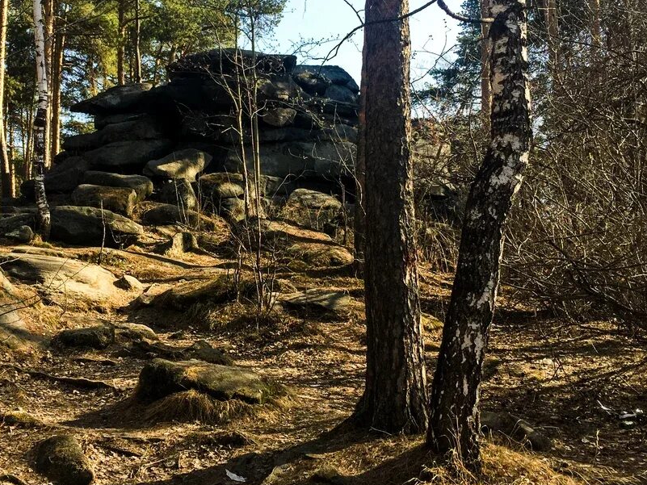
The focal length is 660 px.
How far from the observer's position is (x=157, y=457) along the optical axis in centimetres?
514

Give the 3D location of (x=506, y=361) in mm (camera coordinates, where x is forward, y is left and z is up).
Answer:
(7329, -1909, -1242)

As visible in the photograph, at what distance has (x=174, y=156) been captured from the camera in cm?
1955

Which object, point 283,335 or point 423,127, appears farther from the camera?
point 423,127

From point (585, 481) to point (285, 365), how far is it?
375 centimetres

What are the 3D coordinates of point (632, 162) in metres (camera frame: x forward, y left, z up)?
(6.46, -2.87, 0.76)

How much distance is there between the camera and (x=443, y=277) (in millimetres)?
11389

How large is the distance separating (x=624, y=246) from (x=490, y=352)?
225 centimetres

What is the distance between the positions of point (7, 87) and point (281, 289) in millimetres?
19500

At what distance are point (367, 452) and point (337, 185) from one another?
51.9 ft

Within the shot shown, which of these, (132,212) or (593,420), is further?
(132,212)

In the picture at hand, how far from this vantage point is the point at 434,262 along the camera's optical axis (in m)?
11.8

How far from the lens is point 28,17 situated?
21647 mm

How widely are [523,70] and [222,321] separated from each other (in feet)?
19.6

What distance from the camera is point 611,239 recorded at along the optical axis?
237 inches

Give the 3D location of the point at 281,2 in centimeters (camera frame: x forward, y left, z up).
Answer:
(1776, 115, 662)

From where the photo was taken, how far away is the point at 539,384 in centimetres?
664

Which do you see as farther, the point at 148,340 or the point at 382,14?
the point at 148,340

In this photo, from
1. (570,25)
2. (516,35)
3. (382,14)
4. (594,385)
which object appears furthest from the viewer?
(570,25)

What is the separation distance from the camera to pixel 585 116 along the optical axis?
622 cm

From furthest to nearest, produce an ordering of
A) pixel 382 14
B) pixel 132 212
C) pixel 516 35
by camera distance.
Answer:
pixel 132 212, pixel 382 14, pixel 516 35

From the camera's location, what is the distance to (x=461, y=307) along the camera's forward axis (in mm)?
4151

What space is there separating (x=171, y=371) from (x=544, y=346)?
4.04 m
